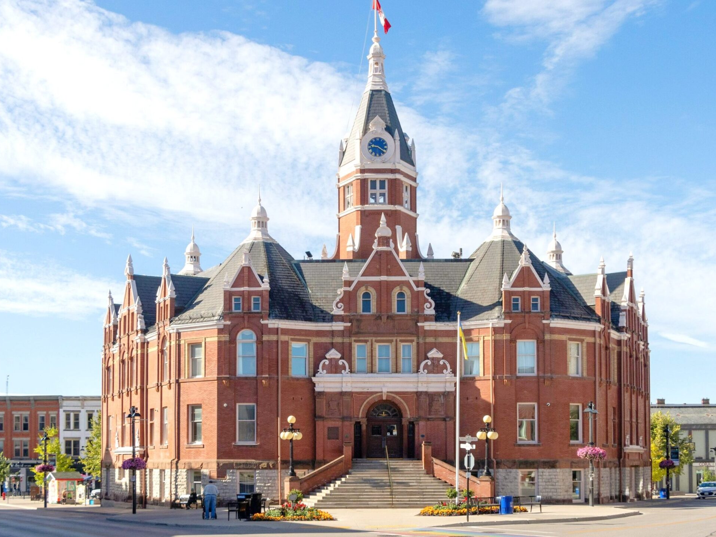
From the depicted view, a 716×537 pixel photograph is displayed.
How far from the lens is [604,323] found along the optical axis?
6479cm

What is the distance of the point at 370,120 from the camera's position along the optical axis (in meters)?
74.8

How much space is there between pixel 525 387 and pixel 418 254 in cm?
1606

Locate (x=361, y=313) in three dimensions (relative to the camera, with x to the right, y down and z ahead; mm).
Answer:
(212, 2684, 63575)

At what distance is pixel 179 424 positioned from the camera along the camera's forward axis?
63.7m

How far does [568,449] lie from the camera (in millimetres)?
61546

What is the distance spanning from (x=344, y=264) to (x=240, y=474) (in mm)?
13666

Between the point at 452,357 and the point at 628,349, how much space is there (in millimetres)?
14323

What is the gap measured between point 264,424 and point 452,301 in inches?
530

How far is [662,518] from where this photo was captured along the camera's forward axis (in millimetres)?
46422

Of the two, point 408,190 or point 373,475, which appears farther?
point 408,190

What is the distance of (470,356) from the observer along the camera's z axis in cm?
6333

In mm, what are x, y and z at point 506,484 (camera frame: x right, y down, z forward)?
(8451, 12290, 60851)

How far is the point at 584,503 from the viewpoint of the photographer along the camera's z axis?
199 feet

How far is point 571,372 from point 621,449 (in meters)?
8.16

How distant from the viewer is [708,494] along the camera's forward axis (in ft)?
259

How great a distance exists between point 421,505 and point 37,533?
2073 cm

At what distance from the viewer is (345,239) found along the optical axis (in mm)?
75291

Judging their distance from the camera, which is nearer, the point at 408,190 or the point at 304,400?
the point at 304,400

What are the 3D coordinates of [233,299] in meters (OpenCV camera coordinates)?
(-7.27, 1.80, 62.78)
